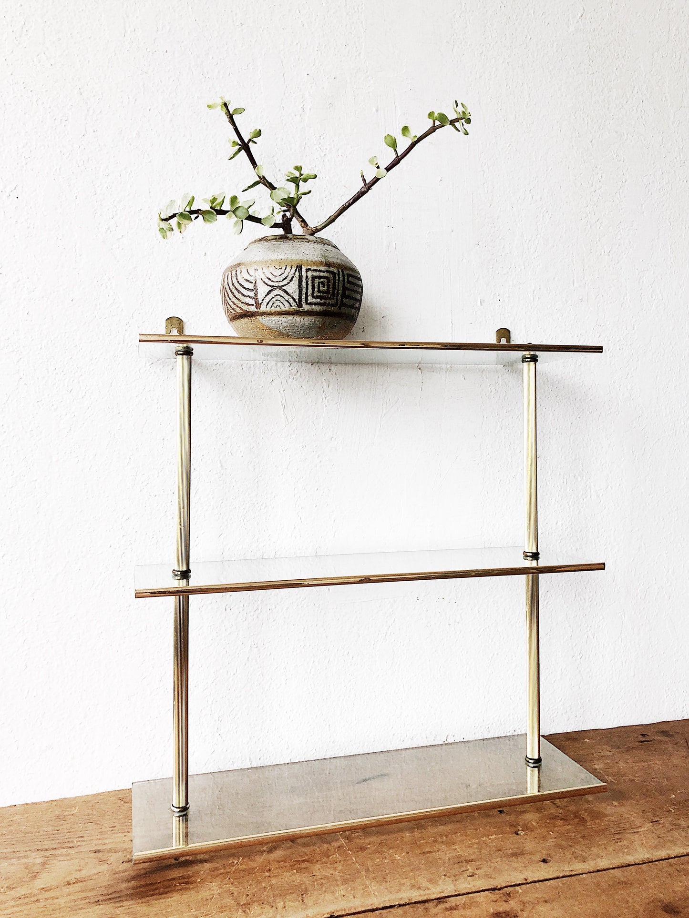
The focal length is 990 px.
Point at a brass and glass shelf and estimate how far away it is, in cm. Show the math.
Pixel: (345, 776)
Endpoints: (313, 834), (397, 342)
Apparent size = sqrt((397 - 313)^2 + (834 - 342)^2) = 499 px
True size ≈ 42.9 cm
Depth = focal length * true size / apparent size = 990 * 42.9 / 499 = 85.1 cm
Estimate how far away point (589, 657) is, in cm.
100.4
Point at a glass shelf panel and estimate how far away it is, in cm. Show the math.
Pixel: (344, 569)
Endpoints: (135, 580), (601, 562)
Apparent size = sqrt((601 - 135)^2 + (580 - 562)^2) = 466 px
True size ≈ 40.0 cm
Depth = focal length * true size / apparent size = 990 * 40.0 / 466 = 85.0 cm
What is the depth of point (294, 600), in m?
0.916
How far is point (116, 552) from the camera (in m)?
0.870
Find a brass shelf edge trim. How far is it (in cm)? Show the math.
Pixel: (363, 822)
Endpoints: (135, 859), (605, 786)
Apparent size = sqrt((605 - 135)^2 + (859 - 786)^2) = 476 px
True size ≈ 38.5 cm
Depth = focal length * true size / apparent size = 990 * 38.5 / 476 = 80.1 cm
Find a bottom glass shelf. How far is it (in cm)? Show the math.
Pixel: (348, 793)
Endpoints: (135, 822), (601, 782)
Apparent size = sqrt((601 - 135)^2 + (822 - 782)^2) = 468 px
True size ≈ 40.4 cm
Depth = focal length * true size / apparent size = 990 * 40.4 / 468 = 85.5 cm
